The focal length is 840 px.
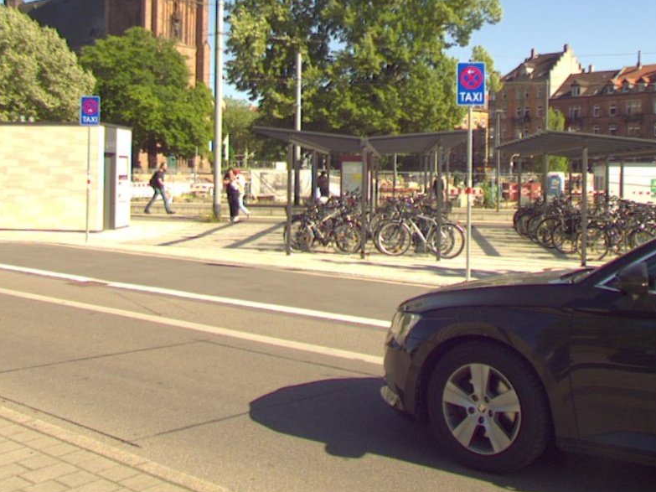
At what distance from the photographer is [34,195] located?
22.0 meters

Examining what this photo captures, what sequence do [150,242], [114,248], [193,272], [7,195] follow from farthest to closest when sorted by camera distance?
[7,195]
[150,242]
[114,248]
[193,272]

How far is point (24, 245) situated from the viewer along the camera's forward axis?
18.8 m

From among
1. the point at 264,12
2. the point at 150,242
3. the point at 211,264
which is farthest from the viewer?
the point at 264,12

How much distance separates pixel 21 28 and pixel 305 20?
25557mm

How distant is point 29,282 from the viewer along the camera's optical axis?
500 inches

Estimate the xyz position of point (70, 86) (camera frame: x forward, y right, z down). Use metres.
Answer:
(75.18, -23.74, -14.16)

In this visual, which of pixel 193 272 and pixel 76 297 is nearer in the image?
pixel 76 297

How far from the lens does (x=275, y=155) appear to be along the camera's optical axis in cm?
6460

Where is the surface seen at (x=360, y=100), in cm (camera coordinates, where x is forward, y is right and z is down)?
(5929, 228, -1014)

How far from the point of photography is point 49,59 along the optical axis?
72.3 metres

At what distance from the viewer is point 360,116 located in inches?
2256

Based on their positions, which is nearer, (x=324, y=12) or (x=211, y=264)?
(x=211, y=264)

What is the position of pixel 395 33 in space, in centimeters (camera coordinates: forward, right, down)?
(5765, 470, -1442)

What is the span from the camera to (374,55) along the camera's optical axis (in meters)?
58.1

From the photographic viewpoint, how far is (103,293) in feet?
37.2

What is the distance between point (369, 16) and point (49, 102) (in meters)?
29.8

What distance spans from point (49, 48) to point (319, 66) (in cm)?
2817

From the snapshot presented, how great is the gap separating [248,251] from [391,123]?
39.7 meters

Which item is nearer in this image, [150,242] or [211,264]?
[211,264]

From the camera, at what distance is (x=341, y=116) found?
6345 cm

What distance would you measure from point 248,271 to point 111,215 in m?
10.7

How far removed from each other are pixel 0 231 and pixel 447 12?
40952mm
